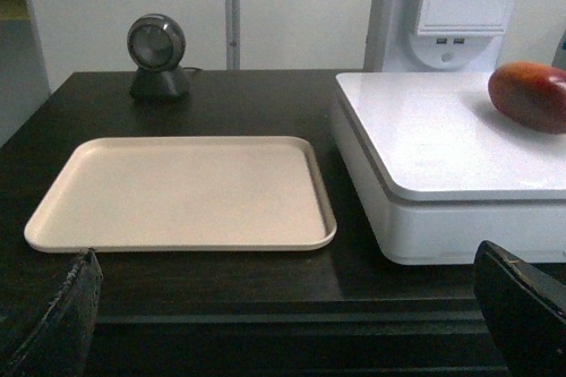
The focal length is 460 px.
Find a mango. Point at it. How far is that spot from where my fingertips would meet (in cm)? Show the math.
Where the fingertips would meet: pixel (282, 269), depth ≈ 10.0 cm
Mango: pixel (541, 97), depth ≈ 40.8 cm
Forward = object depth - fingertip depth = 40.8 - 10.0 = 30.8 cm
Right of the fingertips ≈ 26.2 cm
Down from the fingertips ≈ -8.5 cm
Total distance = √(forward² + right² + down²) = √(30.8² + 26.2² + (-8.5)²) = 41.3 cm
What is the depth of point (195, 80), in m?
0.83
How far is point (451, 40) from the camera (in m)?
0.63
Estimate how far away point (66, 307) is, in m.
0.08
